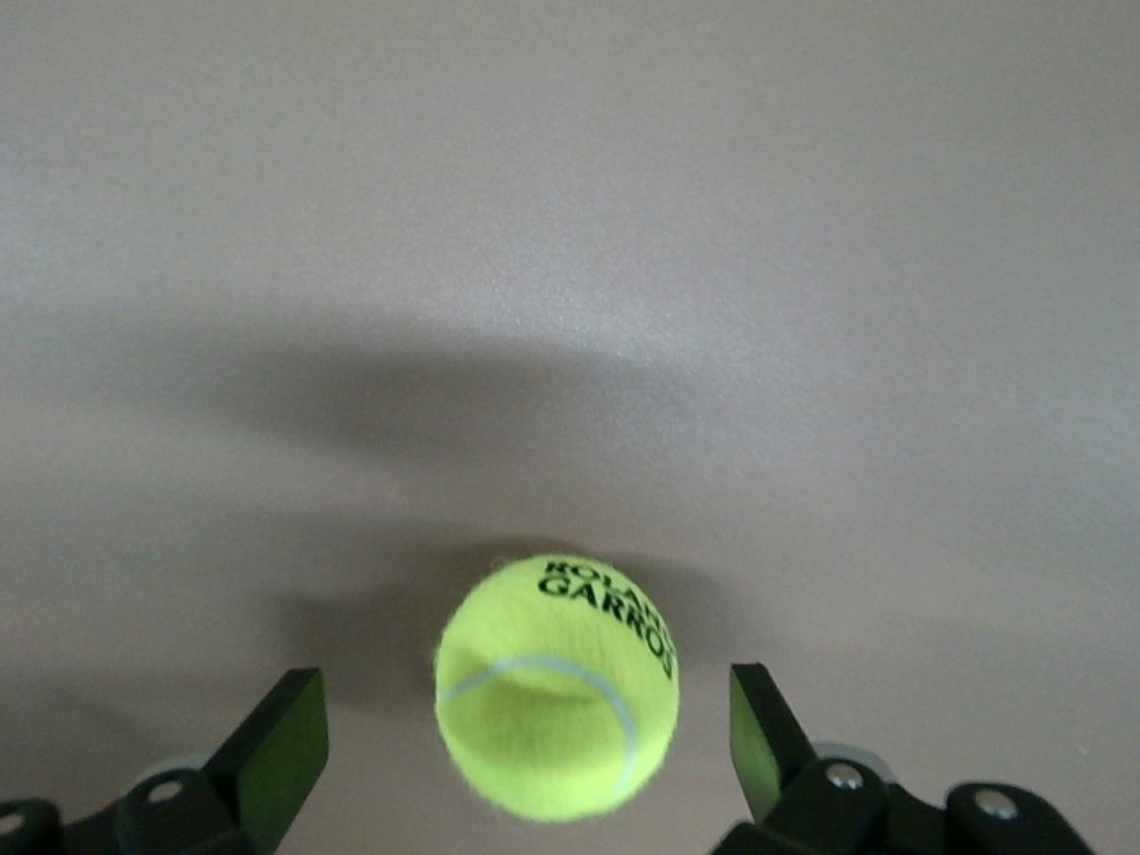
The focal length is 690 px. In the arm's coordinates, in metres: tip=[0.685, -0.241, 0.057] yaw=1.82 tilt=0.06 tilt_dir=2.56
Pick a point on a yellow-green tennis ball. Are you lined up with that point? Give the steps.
Yellow-green tennis ball: at (558, 684)
Where the gripper would land: (529, 677)
Offset right in the picture ≈ 0.007 m
Offset up in the picture ≈ -0.002 m
Picture right, in the arm's axes = (cos(yaw), sin(yaw)) = (cos(1.82), sin(1.82)) = (-0.247, 0.969)
Picture up, in the arm's axes = (-sin(yaw), cos(yaw)) = (-0.969, -0.247)
Move = offset right * picture right + offset up * picture up = 0.007 * (-0.247, 0.969) + (-0.002) * (-0.969, -0.247) = (0.000, 0.007) m
Goal = tip + move = (0.685, -0.241) + (0.000, 0.007) = (0.685, -0.234) m
Length of the move = sqrt(0.000^2 + 0.007^2) = 0.007 m
Lined up (within 0.02 m)? 0.007 < 0.02, so yes
